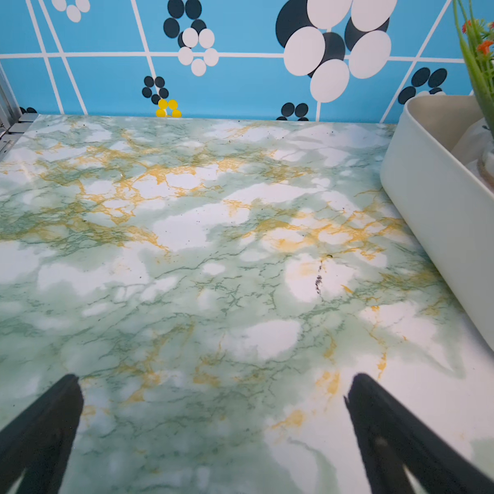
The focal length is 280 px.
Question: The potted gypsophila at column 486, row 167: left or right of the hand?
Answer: right

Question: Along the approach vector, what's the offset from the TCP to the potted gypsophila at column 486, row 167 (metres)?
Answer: approx. 0.133 metres

